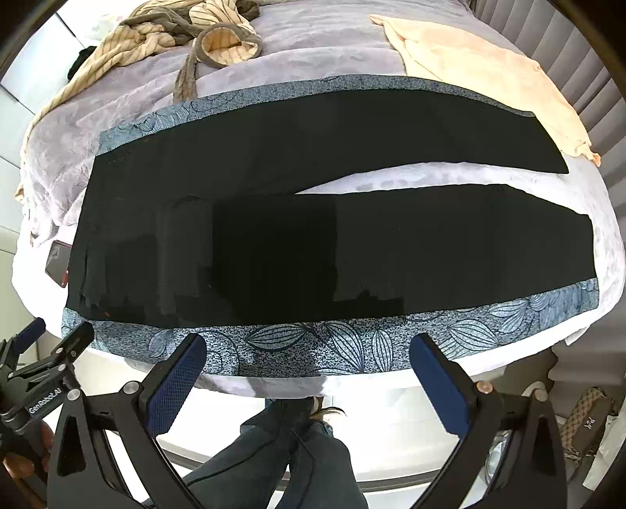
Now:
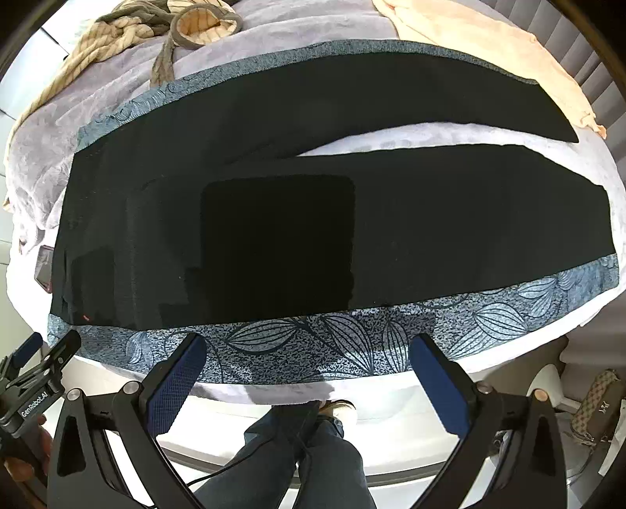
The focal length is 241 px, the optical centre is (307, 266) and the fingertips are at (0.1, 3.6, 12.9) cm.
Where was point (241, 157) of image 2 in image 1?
[261, 185]
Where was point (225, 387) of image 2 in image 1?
[238, 380]
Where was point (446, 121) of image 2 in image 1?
[440, 161]
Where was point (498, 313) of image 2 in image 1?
[470, 327]
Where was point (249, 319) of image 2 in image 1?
[266, 323]
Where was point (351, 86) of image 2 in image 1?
[359, 125]
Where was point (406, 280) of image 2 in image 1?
[393, 297]
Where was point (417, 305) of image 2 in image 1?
[401, 318]
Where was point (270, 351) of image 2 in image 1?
[282, 349]
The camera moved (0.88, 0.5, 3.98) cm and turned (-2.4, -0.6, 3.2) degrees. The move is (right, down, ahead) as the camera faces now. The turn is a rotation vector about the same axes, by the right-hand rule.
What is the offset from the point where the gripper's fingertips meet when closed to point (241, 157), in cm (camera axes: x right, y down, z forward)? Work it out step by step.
Same point in image 1: (261, 185)
Lens distortion: too large to triangulate
Depth by eye ~ 18.9 cm
Right of the camera ~ -5.7 cm
Down from the camera ~ -9.4 cm
From the fingertips = (right, down, depth) - fingertips = (-5.7, -9.4, 18.9) - (0.1, 3.6, 12.9) = (-5.8, -13.0, 6.0) cm
Between the fingers? no
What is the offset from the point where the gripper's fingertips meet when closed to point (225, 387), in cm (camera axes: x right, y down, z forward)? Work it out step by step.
Same point in image 1: (238, 380)
Lens distortion: too large to triangulate
Depth by eye ~ 15.8 cm
Right of the camera ~ -6.2 cm
Down from the camera ~ 9.2 cm
From the fingertips = (right, down, depth) - fingertips = (-6.2, 9.2, 15.8) - (0.1, 3.6, 12.9) = (-6.3, 5.6, 2.9) cm
Between the fingers? no
